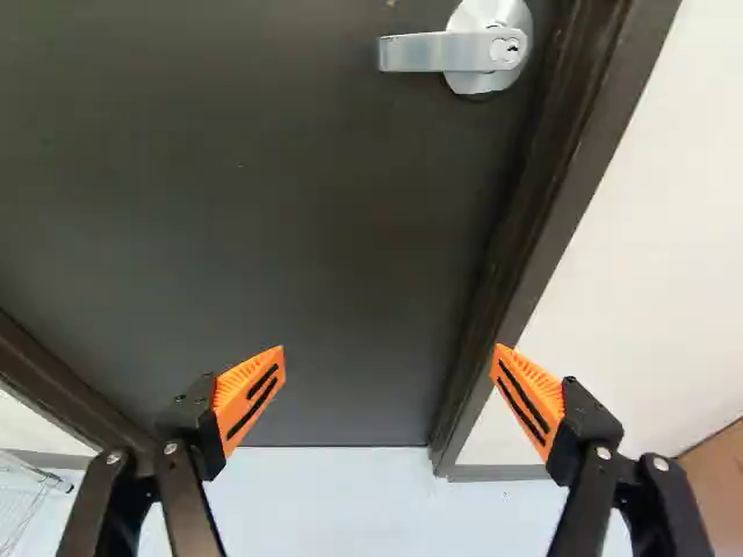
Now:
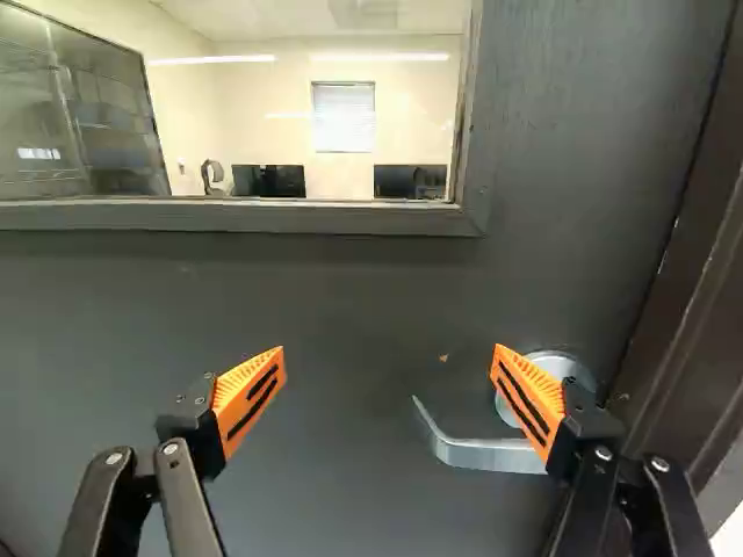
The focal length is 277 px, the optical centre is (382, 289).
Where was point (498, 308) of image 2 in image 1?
out of view
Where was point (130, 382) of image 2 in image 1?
[94, 69]
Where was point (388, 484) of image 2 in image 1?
[350, 186]
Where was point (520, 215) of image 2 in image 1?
out of view
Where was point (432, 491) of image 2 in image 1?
[389, 192]
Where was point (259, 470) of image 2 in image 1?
[235, 178]
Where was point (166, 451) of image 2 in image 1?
on the gripper
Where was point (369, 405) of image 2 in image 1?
[324, 77]
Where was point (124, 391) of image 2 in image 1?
[90, 84]
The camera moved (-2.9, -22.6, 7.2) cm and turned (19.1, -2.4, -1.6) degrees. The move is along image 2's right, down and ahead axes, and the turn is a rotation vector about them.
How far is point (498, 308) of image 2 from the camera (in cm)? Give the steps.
In image 1: out of view, so can't triangulate
Depth by eye ≈ 22.5 cm
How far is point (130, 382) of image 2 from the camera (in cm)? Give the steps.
In image 1: (94, 69)
Lens distortion: too large to triangulate
Depth by eye ≈ 27.2 cm
